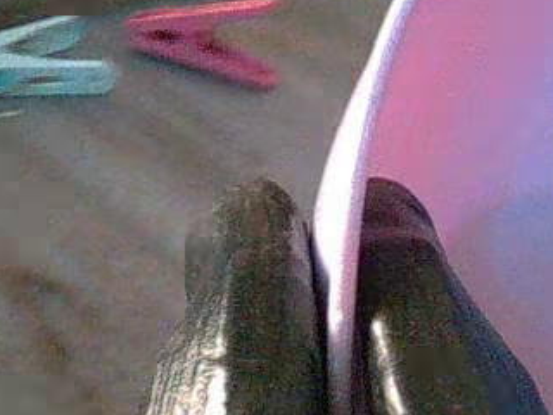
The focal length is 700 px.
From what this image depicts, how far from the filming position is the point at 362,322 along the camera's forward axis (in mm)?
67

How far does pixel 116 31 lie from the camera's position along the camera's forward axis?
0.214 metres

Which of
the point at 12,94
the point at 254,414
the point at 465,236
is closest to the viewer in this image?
the point at 254,414

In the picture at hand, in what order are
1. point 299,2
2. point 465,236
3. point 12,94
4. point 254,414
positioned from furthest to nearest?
1. point 299,2
2. point 12,94
3. point 465,236
4. point 254,414

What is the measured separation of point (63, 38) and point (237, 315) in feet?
0.506

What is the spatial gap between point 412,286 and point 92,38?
167 mm

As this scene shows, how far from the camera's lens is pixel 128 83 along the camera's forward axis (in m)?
0.196

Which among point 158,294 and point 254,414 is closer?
point 254,414

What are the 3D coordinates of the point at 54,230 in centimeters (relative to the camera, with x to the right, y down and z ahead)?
(-4.8, 0.5, 15.1)

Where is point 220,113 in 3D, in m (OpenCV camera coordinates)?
(-0.016, -0.027, 0.194)

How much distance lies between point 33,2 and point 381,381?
0.191 metres

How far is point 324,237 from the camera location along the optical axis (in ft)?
0.243

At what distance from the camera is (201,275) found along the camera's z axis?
7.3cm

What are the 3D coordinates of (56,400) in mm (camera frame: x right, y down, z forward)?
(-39, 33, 123)

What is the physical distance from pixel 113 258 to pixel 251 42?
10.2 cm

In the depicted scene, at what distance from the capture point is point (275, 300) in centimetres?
6.6

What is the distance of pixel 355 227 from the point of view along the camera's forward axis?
7.0cm

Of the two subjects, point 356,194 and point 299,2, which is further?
point 299,2

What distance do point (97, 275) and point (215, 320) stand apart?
8.5 centimetres

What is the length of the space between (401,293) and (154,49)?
15.8 cm

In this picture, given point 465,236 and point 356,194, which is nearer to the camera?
point 356,194

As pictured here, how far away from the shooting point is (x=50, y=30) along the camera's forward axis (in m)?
0.191

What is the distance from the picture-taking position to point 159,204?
0.163 metres
